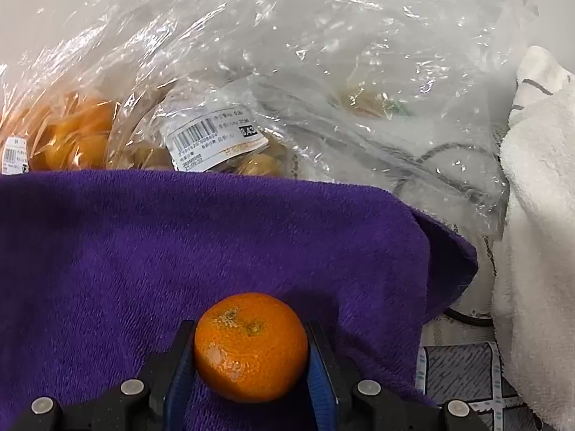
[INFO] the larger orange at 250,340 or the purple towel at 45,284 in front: larger orange
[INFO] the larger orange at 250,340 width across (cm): 3.9
